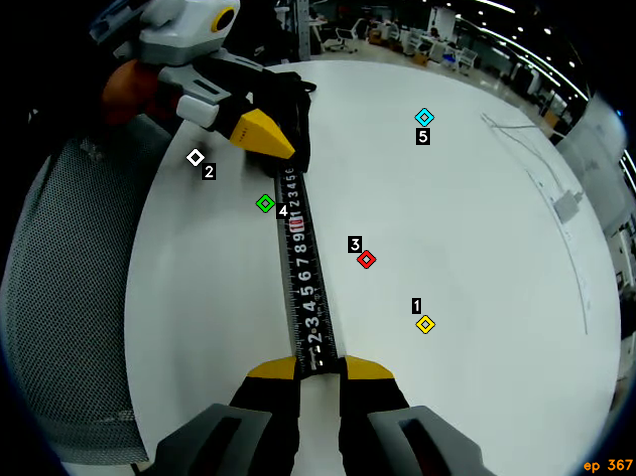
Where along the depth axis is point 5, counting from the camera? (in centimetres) 23.8 centimetres
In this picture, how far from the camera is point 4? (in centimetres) 18.0 centimetres
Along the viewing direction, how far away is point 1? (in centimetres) 12.6 centimetres
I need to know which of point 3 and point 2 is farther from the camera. Point 2
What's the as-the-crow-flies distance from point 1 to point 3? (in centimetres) 6.4 centimetres
